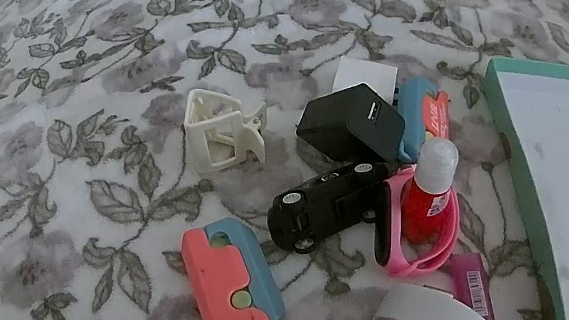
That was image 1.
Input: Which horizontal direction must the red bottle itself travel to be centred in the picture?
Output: Left.
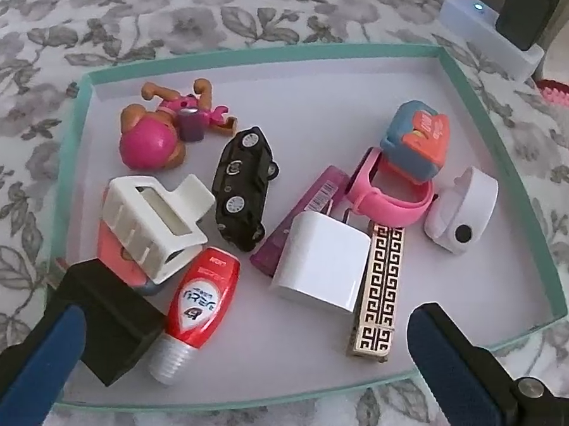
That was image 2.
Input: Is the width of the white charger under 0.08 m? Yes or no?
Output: Yes.
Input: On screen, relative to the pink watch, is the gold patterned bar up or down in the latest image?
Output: Down.
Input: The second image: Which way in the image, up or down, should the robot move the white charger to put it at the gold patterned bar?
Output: Down.
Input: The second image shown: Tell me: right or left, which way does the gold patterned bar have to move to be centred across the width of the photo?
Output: Left.
